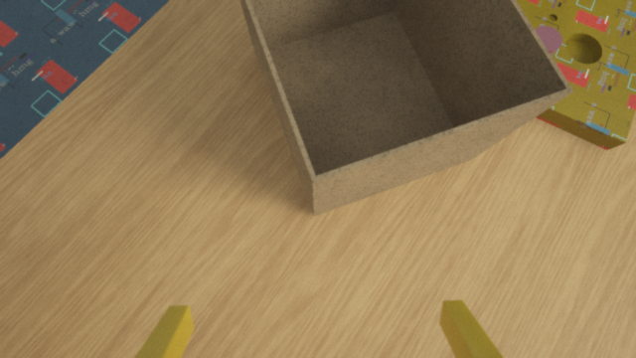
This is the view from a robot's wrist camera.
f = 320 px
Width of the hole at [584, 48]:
4 cm
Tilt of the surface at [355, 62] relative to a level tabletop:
0 deg
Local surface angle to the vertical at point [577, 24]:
90 deg
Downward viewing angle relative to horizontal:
75 deg
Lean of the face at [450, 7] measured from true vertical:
0 deg
